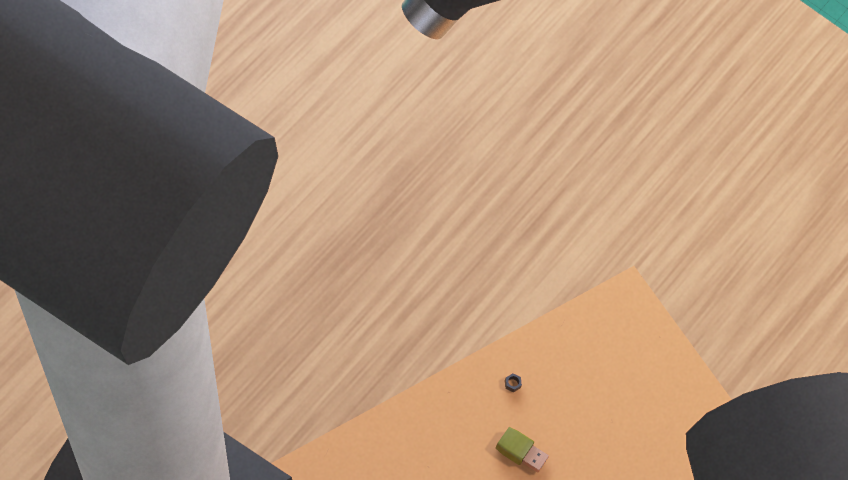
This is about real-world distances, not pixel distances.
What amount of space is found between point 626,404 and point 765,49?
289mm

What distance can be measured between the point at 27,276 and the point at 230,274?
687 millimetres

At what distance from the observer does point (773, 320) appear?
62.12 inches

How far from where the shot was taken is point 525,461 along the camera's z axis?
1503 mm

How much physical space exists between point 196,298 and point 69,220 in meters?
0.086

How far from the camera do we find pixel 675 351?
5.112 ft

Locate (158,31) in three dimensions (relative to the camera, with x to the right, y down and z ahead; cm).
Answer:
(-9.7, -7.6, 89.7)

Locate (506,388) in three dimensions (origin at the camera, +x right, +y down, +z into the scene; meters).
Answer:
(0.051, 0.092, 1.530)

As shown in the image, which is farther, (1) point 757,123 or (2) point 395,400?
(1) point 757,123

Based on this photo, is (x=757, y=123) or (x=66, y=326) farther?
(x=757, y=123)

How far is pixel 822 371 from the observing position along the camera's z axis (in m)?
1.565

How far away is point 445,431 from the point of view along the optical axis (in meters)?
1.513

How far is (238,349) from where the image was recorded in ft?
4.994

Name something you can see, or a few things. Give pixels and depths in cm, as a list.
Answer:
- plug (521,449): 150.3 cm

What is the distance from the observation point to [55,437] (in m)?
1.481

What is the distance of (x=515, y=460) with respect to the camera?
1.505 m

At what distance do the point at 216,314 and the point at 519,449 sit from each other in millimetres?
206

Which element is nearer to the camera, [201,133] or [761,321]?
[201,133]
